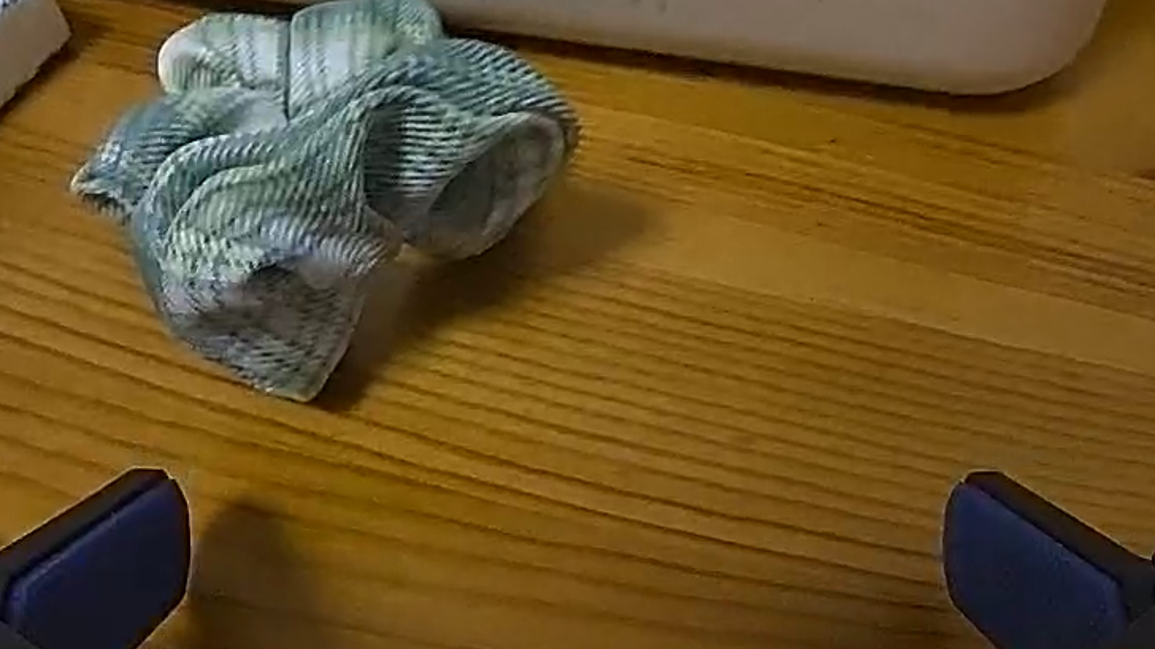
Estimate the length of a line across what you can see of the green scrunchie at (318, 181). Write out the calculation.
Actual size ≈ 5.4 cm
Edge pixels: (150, 295), (454, 38)
Apparent size = √((454 - 150)² + (295 - 38)²) = 398 px
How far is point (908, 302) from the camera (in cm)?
19.3
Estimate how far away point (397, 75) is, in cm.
15.0
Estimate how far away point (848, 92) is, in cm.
22.6
